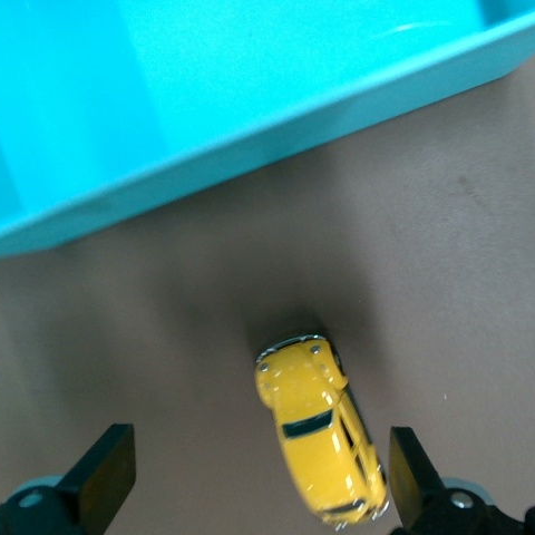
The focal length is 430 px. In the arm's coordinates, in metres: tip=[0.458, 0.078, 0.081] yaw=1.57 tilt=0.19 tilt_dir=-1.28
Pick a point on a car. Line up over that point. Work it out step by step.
Car: pixel (320, 430)
Spot straight below the gripper: (293, 374)
Gap right in the image ≈ 0.015 m
Gap up in the image ≈ -0.024 m
Image right, in the arm's axes = (cos(yaw), sin(yaw)) = (cos(1.57), sin(1.57)) = (0.001, 1.000)
Image up, in the arm's axes = (-sin(yaw), cos(yaw)) = (-1.000, 0.001)
Move = gap right * image right + gap up * image up = 0.015 * (0.001, 1.000) + (-0.024) * (-1.000, 0.001) = (0.024, 0.015) m
Goal = tip + move = (0.458, 0.078) + (0.024, 0.015) = (0.482, 0.093) m
Length of the move = sqrt(0.024^2 + 0.015^2) = 0.028 m
Lined up already (within 0.02 m)? 0.028 >= 0.02, so no
